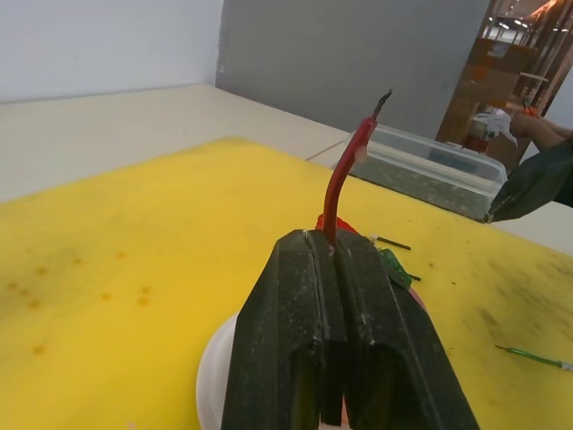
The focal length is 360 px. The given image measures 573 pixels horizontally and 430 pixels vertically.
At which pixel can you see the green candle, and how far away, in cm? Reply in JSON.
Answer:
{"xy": [533, 359], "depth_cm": 24.4}

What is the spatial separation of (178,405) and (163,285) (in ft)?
0.30

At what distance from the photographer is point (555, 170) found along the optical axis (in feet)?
0.58

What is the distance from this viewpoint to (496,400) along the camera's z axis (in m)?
0.21

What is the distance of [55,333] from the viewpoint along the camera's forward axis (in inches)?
7.79

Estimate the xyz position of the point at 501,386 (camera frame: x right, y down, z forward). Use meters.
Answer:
(0.134, 0.107, 0.219)

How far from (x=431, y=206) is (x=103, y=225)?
1.187ft

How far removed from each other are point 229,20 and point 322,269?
90.4cm

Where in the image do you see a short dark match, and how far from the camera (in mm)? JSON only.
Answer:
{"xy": [394, 243], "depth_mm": 341}

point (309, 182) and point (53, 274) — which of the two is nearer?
point (53, 274)

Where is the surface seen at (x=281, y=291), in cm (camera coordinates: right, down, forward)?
(-0.1, 1.4, 6.4)

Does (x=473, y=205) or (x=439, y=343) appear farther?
(x=473, y=205)

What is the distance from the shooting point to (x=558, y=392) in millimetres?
223

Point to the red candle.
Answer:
[346, 172]

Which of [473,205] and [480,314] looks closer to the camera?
[480,314]

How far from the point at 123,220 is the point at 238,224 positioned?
98mm

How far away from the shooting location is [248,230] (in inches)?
12.67

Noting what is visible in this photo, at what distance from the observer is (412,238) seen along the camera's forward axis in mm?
362

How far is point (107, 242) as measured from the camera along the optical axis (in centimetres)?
27.4

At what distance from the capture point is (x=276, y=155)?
19.61 inches
